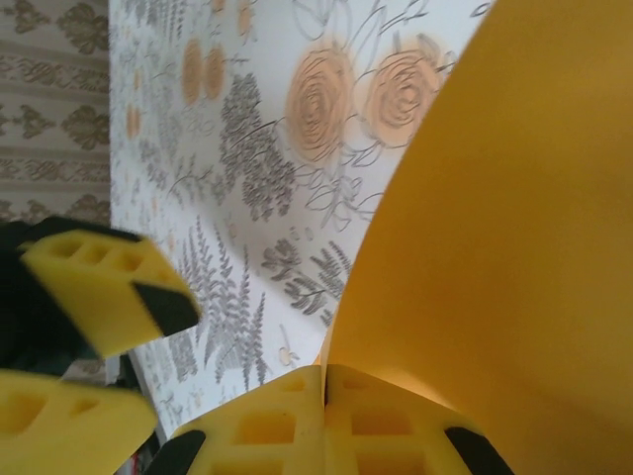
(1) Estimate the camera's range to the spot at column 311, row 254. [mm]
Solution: The spot at column 311, row 254 sits 147 mm from the camera.
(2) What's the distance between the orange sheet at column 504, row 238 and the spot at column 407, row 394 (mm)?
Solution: Taking depth into account, the orange sheet at column 504, row 238 and the spot at column 407, row 394 are 40 mm apart.
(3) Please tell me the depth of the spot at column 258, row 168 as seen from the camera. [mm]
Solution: By my estimate, the spot at column 258, row 168 is 178 mm from the camera.
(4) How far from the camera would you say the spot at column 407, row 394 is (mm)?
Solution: The depth of the spot at column 407, row 394 is 75 mm.
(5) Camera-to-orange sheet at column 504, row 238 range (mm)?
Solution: The orange sheet at column 504, row 238 appears at a camera distance of 85 mm.
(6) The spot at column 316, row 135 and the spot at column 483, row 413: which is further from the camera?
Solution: Seen from the camera, of the spot at column 316, row 135 and the spot at column 483, row 413 the further one is the spot at column 316, row 135.
